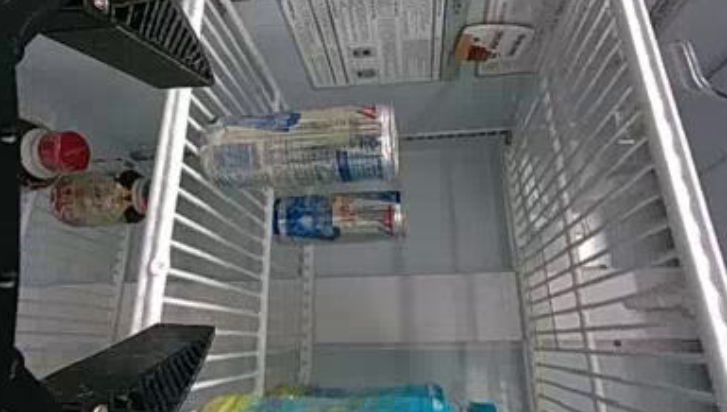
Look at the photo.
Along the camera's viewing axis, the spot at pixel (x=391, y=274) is 554 mm out.
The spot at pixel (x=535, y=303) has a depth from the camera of 473 mm.
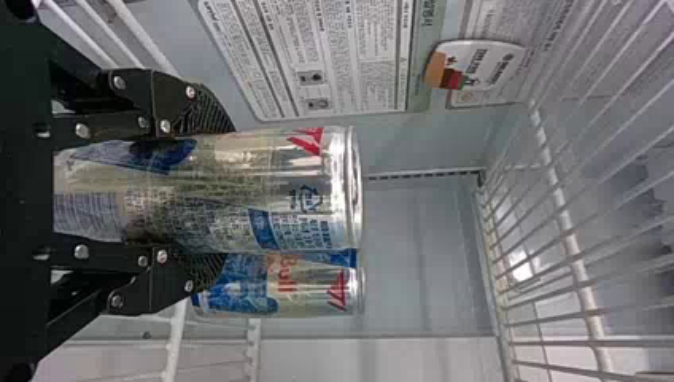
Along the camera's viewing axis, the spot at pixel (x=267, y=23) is 235 mm out.
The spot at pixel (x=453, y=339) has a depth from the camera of 375 mm.
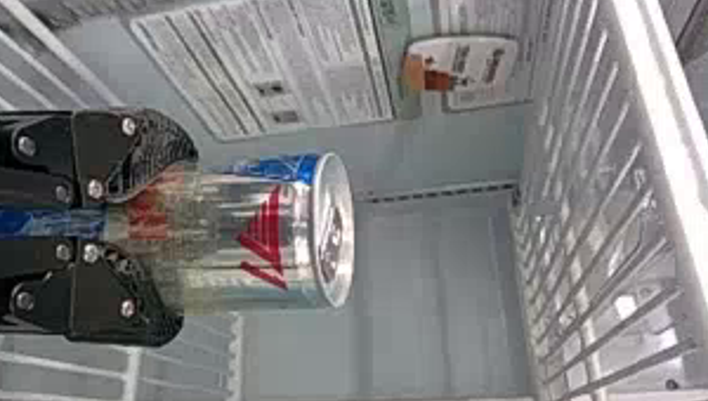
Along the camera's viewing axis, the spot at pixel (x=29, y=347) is 544 mm out.
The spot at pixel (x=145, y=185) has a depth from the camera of 158 mm.
